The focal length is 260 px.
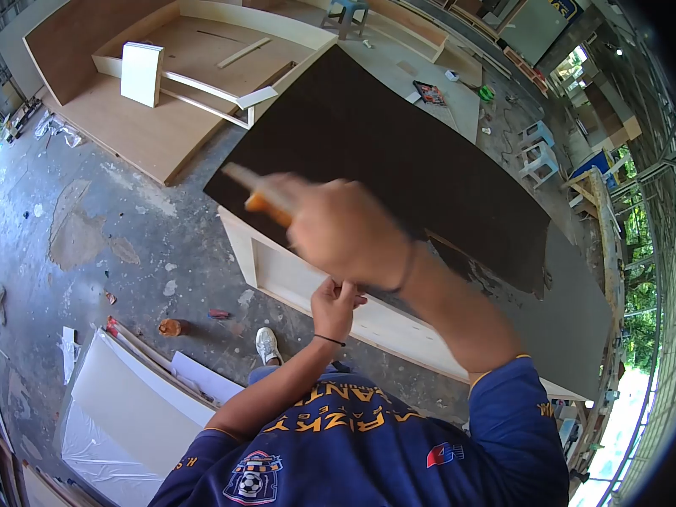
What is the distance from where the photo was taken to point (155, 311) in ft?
3.751

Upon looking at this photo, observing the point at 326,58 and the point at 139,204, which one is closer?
the point at 326,58

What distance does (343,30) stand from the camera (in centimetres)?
203.3

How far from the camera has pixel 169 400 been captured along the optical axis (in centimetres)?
92.4

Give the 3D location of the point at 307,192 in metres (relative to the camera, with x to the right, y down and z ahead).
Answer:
(-0.023, -0.048, 0.201)

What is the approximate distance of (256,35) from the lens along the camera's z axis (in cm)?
167.2

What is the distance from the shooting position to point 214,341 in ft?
3.945

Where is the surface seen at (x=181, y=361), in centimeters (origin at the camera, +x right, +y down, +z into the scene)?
(-80.1, 57.4, 109.8)

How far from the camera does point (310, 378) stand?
0.362 metres

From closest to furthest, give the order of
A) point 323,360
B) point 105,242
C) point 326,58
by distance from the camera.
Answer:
1. point 323,360
2. point 326,58
3. point 105,242

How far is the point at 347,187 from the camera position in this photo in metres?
0.214

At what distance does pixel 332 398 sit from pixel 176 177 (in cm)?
154.5

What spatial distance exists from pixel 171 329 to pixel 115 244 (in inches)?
29.20

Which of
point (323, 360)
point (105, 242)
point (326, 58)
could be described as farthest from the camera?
point (105, 242)

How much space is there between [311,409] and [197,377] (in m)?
1.129

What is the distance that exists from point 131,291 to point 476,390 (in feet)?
5.200

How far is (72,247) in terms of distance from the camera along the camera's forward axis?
3.353ft

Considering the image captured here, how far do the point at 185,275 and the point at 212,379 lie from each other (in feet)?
1.918

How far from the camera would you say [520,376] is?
0.201m

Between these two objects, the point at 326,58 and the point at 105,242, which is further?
the point at 105,242

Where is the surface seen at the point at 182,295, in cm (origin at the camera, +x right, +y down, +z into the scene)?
(-83.2, 23.0, 121.4)

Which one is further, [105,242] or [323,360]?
[105,242]

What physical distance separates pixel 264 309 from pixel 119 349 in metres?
0.859
